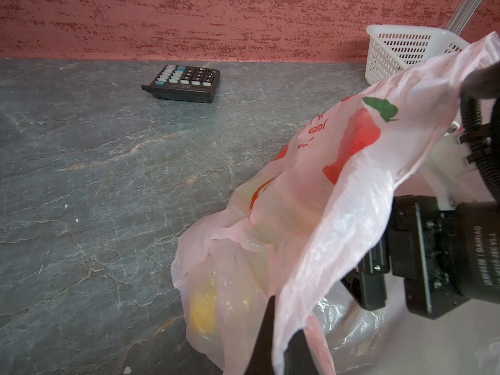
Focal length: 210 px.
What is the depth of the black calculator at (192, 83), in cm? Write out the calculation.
Actual span: about 11.9 cm
Edge pixels: (153, 80), (216, 86)
Apparent span = sqrt((216 - 153)^2 + (86 - 80)^2) = 63 px
Depth = focal length * actual span / apparent span = 210 * 11.9 / 63 = 39.7 cm
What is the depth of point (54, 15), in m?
0.423
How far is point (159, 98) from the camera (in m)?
0.423
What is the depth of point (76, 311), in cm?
22.0
